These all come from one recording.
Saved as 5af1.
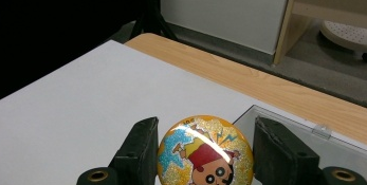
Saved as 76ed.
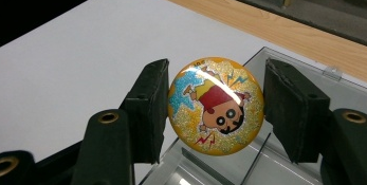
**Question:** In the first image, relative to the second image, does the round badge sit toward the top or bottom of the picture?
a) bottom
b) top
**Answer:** a

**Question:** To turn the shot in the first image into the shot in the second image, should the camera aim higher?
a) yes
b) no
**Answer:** b

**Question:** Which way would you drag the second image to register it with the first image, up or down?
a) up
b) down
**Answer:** b

